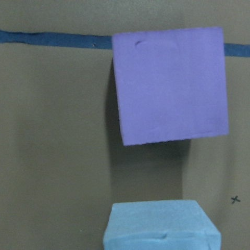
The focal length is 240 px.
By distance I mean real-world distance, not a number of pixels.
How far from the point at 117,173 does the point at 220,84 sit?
104 millimetres

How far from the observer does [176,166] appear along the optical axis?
19.3cm

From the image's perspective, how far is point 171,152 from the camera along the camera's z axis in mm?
192

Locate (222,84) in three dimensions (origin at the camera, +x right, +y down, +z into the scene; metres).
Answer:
(0.053, -0.022, 0.129)

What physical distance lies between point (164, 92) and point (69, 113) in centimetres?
8.5

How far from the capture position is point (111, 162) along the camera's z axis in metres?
0.189

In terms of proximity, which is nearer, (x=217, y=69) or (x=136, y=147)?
(x=217, y=69)

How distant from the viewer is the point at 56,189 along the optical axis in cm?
18.9

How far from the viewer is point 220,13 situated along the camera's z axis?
0.599 feet

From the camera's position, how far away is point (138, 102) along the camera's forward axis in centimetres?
12.7

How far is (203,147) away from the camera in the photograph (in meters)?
0.193

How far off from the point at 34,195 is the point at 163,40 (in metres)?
0.147

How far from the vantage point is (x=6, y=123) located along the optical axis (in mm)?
181

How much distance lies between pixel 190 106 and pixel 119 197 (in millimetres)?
102

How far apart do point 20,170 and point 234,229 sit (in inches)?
7.17

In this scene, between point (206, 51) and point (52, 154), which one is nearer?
point (206, 51)

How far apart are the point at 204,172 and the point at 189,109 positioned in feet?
0.285

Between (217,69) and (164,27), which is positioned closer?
(217,69)

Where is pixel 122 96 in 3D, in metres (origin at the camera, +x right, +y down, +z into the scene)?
(-0.001, -0.015, 0.127)

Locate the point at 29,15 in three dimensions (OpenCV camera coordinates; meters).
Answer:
(-0.069, -0.078, 0.174)

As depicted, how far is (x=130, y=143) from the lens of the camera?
13.0cm
